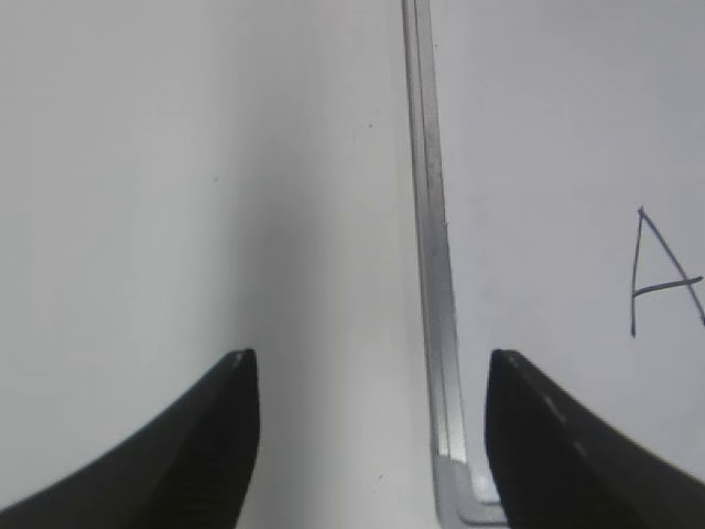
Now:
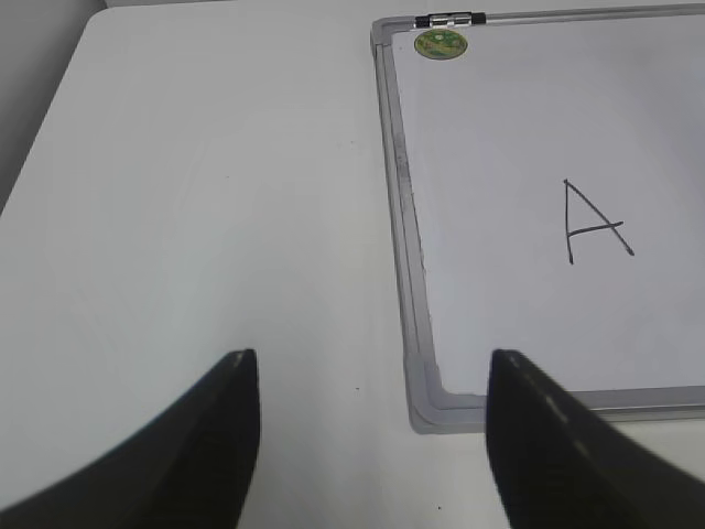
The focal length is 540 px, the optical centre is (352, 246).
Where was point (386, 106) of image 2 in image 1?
[415, 70]
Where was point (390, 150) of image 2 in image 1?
[420, 149]
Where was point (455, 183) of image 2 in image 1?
[500, 207]
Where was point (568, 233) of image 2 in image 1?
[634, 291]
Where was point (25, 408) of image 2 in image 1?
hidden
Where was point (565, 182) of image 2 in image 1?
[640, 212]
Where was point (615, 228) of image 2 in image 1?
[692, 286]
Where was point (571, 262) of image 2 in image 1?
[632, 335]
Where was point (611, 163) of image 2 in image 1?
[702, 181]
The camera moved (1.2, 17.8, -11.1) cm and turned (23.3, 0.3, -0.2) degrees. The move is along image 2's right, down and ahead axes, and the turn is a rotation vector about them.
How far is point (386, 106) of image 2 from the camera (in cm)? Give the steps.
Same point in image 1: (415, 70)
Lens distortion: small
With the camera's turn undone = (415, 70) rotated by (-23.3, -0.3, 0.2) degrees = (410, 296)
Parallax in y = 296 - 106 = 190 px
Pixels from centre = 296 - 246 = 50 px
Depth = (focal length * move down - pixels from centre * move ahead) / parallax = (540 * 17.8 - 50 * (-11.1)) / 190 = (9612 - (-555)) / 190 = 10167 / 190 = 53.5 cm
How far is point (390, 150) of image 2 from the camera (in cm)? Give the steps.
Same point in image 1: (420, 149)
Lens distortion: small
With the camera's turn undone = (420, 149) rotated by (-23.3, -0.3, 0.2) degrees = (418, 372)
Parallax in y = 372 - 150 = 222 px
Pixels from centre = 372 - 246 = 126 px
Depth = (focal length * move down - pixels from centre * move ahead) / parallax = (540 * 17.8 - 126 * (-11.1)) / 222 = (9612 - (-1398.6)) / 222 = 11010.6 / 222 = 49.6 cm
